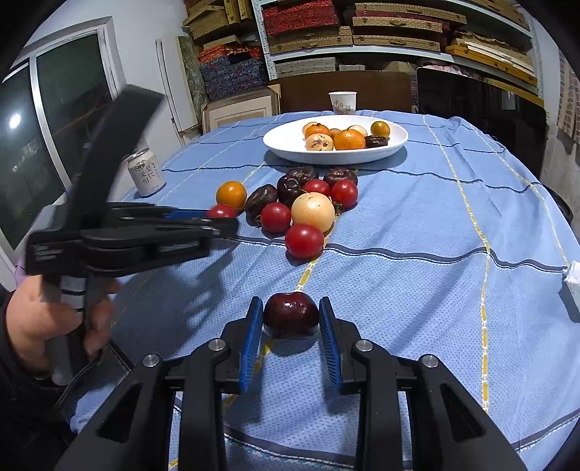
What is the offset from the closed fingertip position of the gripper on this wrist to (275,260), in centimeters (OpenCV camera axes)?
(-1.5, -2.5, 6.1)

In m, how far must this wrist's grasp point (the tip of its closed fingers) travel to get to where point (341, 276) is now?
0.055

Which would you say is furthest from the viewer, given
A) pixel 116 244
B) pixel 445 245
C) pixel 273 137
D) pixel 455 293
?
pixel 273 137

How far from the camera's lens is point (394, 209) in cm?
21.5

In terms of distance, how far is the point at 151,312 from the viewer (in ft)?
0.547

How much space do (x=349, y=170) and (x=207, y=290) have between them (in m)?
0.202

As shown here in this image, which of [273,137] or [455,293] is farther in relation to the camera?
[273,137]

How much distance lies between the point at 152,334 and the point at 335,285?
0.155 meters

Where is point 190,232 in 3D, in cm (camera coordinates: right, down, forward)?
(-5.5, -0.8, 11.2)

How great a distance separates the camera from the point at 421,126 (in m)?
0.441

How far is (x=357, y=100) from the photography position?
1080 millimetres

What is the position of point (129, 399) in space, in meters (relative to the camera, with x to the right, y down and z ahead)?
(-0.049, 0.046, 0.042)

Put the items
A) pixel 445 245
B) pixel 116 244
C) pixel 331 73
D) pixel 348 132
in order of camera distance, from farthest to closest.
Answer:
pixel 331 73, pixel 348 132, pixel 445 245, pixel 116 244

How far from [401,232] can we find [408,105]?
1279mm

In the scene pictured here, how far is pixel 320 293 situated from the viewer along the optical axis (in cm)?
15.9

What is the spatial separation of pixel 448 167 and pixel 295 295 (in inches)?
12.70

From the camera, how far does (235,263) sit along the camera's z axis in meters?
0.197

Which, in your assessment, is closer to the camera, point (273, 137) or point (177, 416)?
point (177, 416)

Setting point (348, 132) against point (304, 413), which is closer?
point (304, 413)

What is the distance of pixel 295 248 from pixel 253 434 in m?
0.136

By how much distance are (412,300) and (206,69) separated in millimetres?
1968

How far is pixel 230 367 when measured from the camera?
0.215ft

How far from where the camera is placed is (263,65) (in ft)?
3.790

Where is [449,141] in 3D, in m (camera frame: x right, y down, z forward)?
(0.337, -0.225, 0.349)

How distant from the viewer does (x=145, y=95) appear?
7.6 centimetres

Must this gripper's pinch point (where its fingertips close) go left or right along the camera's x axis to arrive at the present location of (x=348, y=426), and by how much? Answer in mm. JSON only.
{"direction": "right", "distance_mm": 29}

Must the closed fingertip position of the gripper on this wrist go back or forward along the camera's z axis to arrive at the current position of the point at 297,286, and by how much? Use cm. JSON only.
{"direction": "forward", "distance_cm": 3.8}
